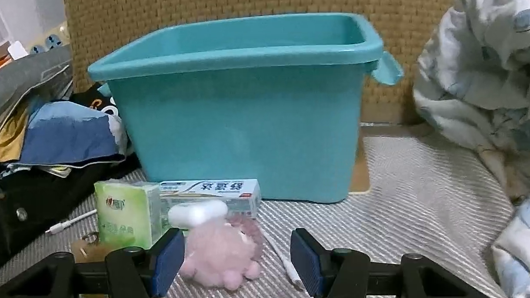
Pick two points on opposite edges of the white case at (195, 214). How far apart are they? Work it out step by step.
True size ~ 5.0 cm
Opposite edges: (168, 219), (228, 209)
Apparent size = sqrt((228 - 168)**2 + (219 - 209)**2) = 61 px
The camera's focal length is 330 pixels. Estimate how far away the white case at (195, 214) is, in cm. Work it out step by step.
Distance = focal length * true size / apparent size = 330 * 5.0 / 61 = 27.0 cm
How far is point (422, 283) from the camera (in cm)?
6.8
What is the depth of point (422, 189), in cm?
29.4
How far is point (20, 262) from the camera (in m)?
0.27
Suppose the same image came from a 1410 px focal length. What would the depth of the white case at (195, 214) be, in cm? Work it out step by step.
Distance = focal length * true size / apparent size = 1410 * 5.0 / 61 = 115.6 cm
